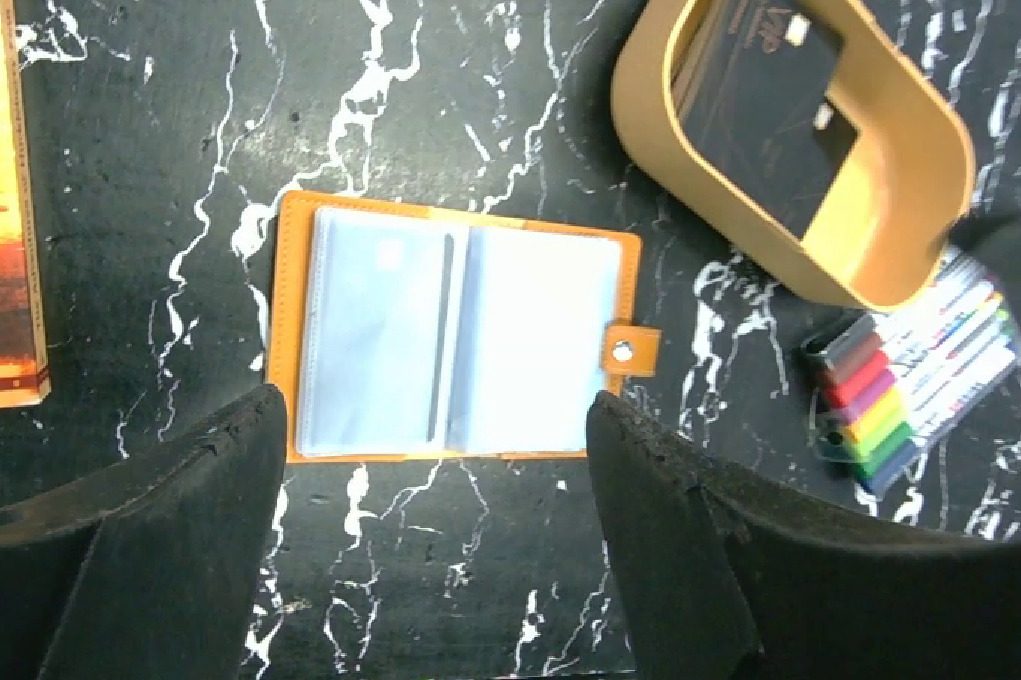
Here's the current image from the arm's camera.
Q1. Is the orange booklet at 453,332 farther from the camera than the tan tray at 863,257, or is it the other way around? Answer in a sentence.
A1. The tan tray, it's more distant.

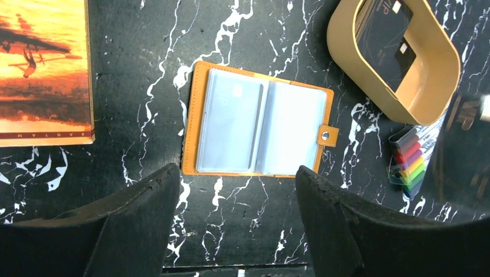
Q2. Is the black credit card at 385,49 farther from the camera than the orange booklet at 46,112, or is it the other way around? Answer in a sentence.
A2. The black credit card, it's more distant.

